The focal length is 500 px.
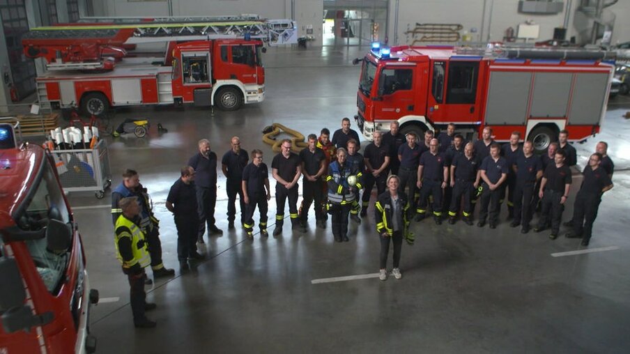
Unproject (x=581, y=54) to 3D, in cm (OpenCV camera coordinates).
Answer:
(611, -280, 1141)

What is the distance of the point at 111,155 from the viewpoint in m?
12.3

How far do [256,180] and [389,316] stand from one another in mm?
2914

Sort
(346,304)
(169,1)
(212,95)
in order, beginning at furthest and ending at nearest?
(169,1)
(212,95)
(346,304)

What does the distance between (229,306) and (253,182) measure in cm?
209

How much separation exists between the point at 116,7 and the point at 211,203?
84.8ft

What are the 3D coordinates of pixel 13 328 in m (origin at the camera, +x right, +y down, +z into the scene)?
(-2.02, 1.02, 3.34)

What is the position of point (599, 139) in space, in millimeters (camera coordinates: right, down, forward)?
(7978, -1064, 13953)

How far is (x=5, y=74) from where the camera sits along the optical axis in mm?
16281

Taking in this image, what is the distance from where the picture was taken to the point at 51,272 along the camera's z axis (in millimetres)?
3996

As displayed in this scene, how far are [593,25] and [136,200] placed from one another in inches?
1356

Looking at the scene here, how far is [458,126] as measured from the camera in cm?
1180

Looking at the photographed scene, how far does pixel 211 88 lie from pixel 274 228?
8.96 meters

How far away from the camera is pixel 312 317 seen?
6078 millimetres

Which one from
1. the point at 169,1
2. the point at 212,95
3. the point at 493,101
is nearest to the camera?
the point at 493,101

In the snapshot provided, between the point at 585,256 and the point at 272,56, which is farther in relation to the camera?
the point at 272,56

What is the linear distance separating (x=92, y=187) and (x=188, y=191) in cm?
387

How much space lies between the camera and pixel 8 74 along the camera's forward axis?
54.0ft

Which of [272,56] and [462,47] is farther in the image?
[272,56]

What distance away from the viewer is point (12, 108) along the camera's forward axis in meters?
16.3

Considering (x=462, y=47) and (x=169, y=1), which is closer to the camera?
(x=462, y=47)

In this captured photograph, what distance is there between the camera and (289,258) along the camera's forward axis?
747cm

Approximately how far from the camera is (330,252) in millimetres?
7656
